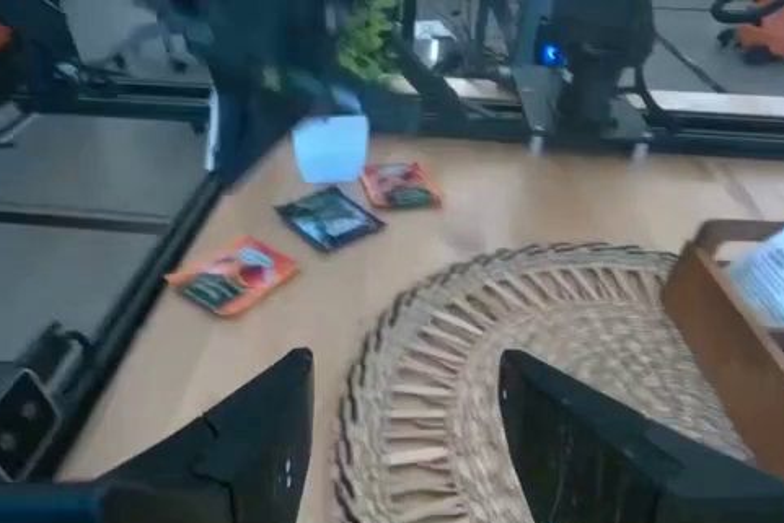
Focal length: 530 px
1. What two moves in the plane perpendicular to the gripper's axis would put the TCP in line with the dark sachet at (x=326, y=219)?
43 mm to the left, 38 mm down
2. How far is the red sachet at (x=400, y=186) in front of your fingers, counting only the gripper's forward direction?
384 mm
